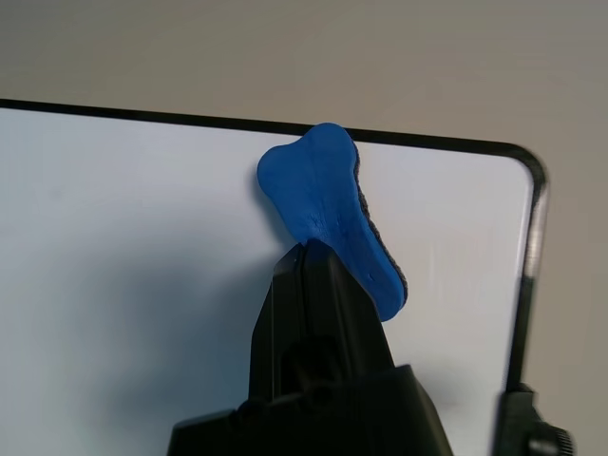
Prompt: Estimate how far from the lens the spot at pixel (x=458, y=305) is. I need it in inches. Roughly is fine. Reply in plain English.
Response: 6 inches, roughly.

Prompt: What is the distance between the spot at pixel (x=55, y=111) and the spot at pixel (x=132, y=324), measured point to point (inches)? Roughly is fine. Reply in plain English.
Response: 4 inches

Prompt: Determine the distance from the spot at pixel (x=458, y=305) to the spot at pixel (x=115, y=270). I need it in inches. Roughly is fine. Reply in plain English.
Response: Close to 6 inches.

